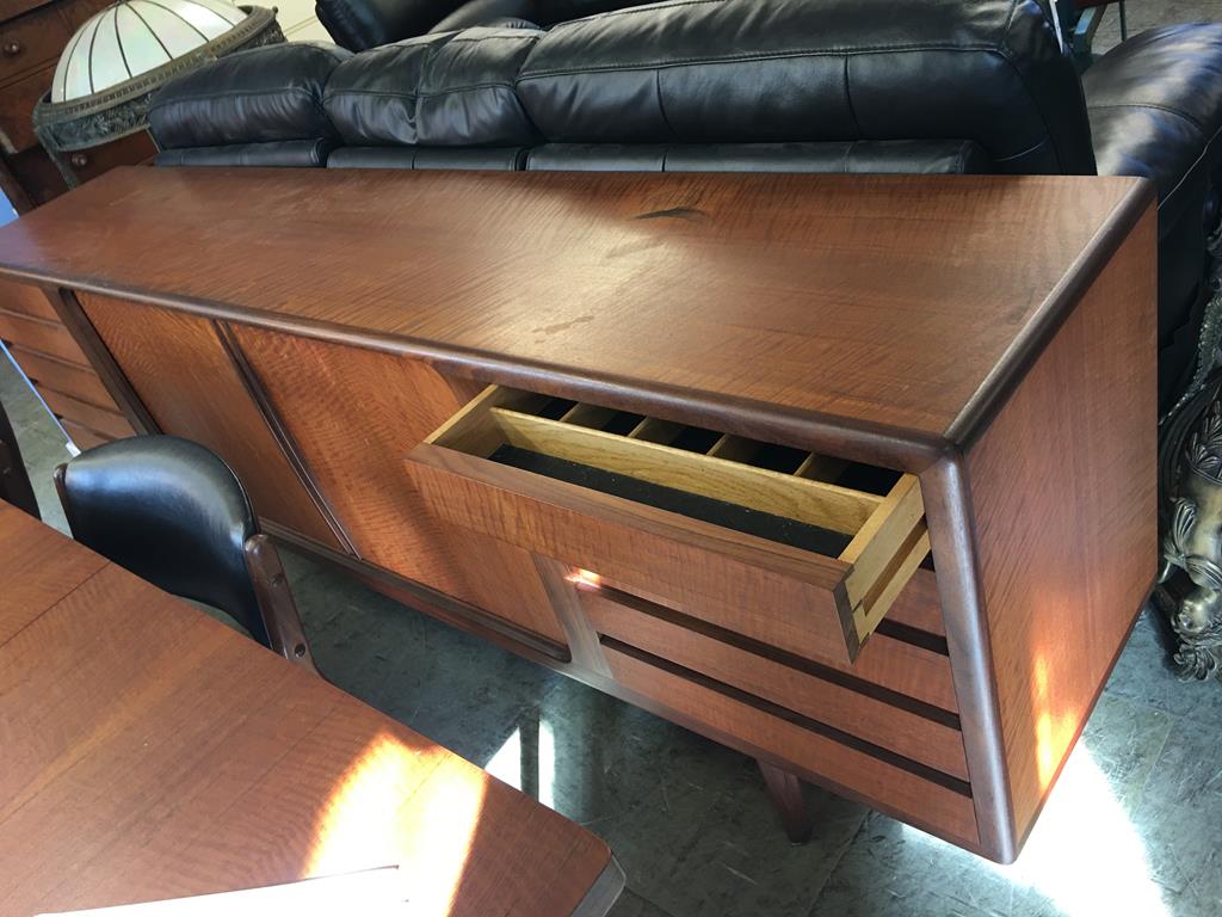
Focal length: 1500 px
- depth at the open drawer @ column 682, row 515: 1.41 m.
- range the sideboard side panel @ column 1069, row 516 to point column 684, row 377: 0.44 m.
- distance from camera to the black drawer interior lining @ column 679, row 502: 1.46 m.
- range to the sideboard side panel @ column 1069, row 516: 1.55 m.
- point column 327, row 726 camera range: 1.37 m.
